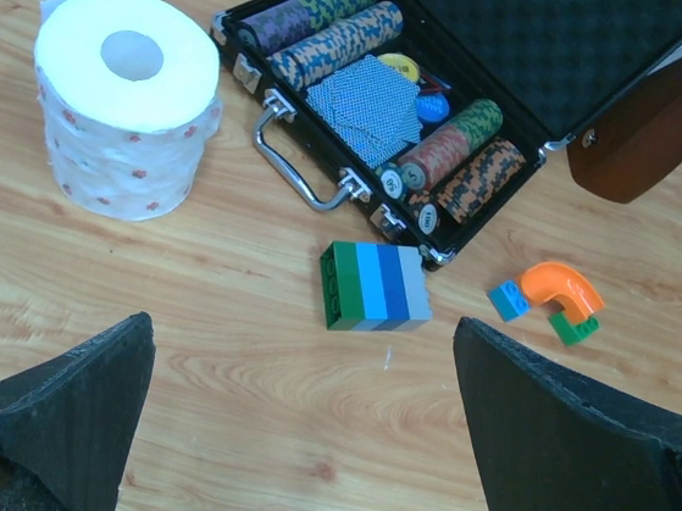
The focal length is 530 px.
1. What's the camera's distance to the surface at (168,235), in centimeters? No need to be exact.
40 centimeters
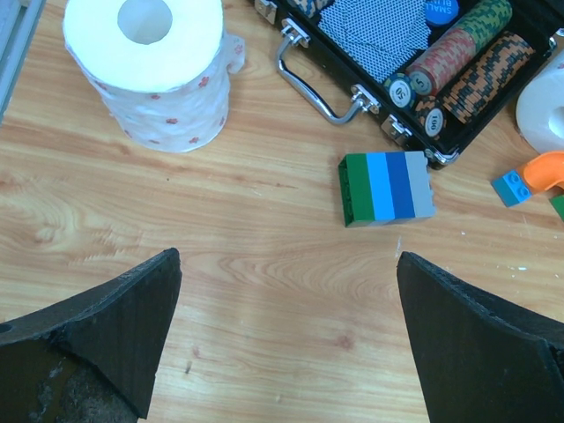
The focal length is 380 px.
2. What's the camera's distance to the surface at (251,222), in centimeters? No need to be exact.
36 centimeters
